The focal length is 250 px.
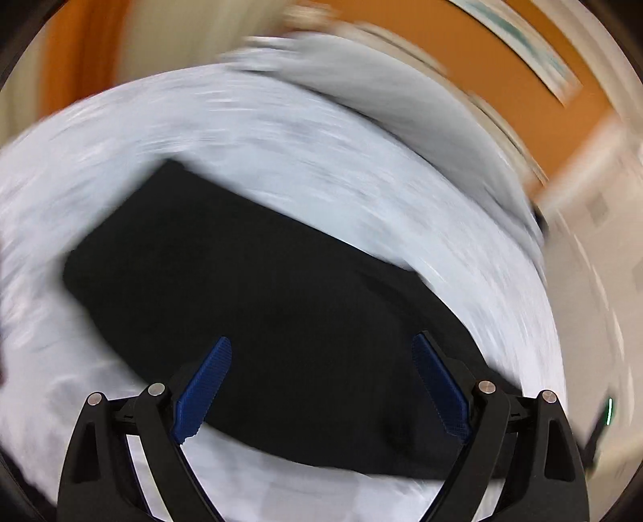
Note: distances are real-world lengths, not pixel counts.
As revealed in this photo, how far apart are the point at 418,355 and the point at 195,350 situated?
5.78 inches

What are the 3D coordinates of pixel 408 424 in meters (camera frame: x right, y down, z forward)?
(0.084, 0.152, 0.199)

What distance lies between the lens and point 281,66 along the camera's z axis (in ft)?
1.898

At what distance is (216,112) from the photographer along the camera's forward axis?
1.106ft

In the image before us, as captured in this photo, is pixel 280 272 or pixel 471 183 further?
pixel 471 183

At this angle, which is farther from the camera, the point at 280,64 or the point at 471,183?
the point at 471,183

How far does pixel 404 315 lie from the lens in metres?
0.260

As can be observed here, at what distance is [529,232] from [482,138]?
2.050ft

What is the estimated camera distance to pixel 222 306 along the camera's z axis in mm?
179

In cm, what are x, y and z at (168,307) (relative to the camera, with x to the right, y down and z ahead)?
(-11.6, 2.9, 16.1)

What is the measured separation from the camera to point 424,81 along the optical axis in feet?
1.931

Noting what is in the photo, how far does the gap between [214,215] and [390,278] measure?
19.7 cm

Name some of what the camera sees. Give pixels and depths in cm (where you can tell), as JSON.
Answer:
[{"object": "wall", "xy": [502, 60]}, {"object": "pants", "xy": [257, 305], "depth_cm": 19.2}]

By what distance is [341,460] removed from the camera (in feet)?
0.522

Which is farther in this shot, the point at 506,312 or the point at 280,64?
the point at 280,64

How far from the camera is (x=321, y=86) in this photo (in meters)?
0.632

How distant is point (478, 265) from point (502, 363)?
23.5 cm

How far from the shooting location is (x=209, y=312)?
17.3 centimetres
